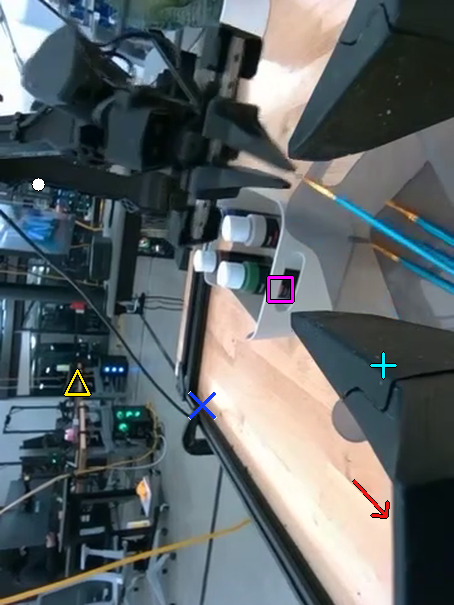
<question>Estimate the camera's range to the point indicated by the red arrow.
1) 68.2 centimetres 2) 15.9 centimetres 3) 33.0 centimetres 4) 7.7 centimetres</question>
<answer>3)</answer>
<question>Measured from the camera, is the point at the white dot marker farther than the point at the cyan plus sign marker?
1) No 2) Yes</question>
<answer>2)</answer>
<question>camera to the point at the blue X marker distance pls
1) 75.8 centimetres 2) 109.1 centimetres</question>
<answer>1)</answer>
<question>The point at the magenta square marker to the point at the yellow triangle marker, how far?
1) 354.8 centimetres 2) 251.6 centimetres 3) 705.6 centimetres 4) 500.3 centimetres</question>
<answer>4)</answer>
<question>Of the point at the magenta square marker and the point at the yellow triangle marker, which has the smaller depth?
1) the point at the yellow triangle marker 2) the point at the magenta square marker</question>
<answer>2)</answer>
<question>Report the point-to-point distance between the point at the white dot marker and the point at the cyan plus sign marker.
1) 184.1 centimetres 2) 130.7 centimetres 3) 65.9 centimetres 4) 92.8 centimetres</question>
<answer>3)</answer>
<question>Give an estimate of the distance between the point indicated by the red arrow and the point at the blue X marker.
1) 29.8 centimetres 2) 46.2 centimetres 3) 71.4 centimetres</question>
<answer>2)</answer>
